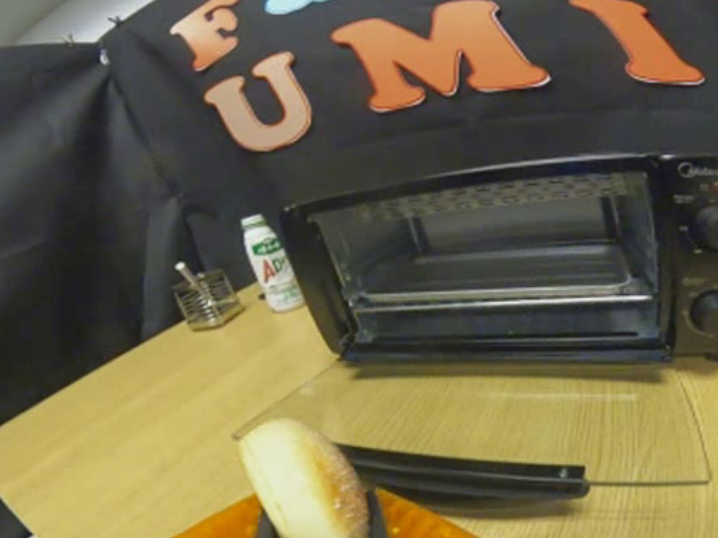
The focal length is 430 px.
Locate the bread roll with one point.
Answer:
(303, 510)

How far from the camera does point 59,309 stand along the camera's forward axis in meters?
0.913

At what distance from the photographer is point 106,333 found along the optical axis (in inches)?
40.18

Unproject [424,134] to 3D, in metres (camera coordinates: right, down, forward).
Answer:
(0.131, -0.307, 0.809)

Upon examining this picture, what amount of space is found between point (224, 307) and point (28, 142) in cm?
79.2

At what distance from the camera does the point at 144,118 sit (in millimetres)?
1106

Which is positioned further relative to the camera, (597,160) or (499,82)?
(499,82)

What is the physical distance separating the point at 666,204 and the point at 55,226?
1.208 metres

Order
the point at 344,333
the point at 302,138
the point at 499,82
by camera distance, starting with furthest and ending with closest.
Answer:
the point at 302,138
the point at 499,82
the point at 344,333

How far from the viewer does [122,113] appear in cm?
107.8

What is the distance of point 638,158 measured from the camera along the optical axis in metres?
0.223

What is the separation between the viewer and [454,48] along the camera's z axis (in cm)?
69.7

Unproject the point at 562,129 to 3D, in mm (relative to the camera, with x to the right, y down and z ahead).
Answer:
(367, -303, 679)

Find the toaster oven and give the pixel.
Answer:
(526, 259)

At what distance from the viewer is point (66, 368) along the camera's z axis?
2.970 feet

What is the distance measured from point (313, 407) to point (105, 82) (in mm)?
1266

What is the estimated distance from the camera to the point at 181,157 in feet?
3.660

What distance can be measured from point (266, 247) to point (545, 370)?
21.49 inches

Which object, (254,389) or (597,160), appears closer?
(597,160)
